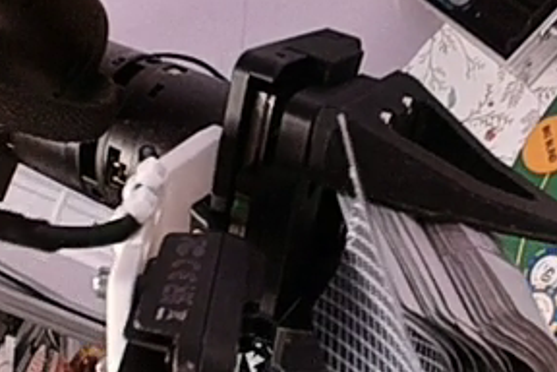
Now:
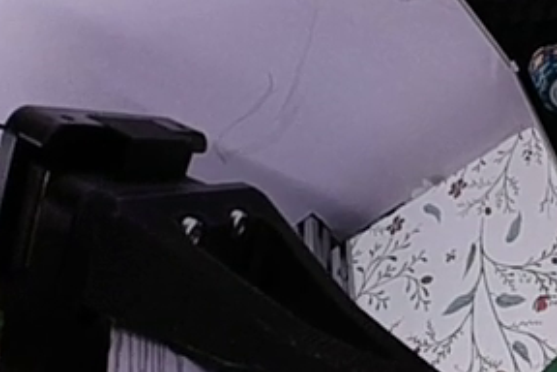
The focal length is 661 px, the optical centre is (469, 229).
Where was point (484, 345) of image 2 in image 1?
hidden
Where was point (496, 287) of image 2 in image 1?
hidden
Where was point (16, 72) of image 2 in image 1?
hidden
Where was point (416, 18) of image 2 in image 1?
out of view
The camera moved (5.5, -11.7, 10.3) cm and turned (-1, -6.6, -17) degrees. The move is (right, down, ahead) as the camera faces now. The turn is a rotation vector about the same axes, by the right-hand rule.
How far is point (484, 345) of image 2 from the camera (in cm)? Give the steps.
Match in image 1: hidden, so can't triangulate
Depth by eye ≈ 43.5 cm
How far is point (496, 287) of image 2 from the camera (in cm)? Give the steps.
Match in image 1: hidden, so can't triangulate
Depth by eye ≈ 46.0 cm
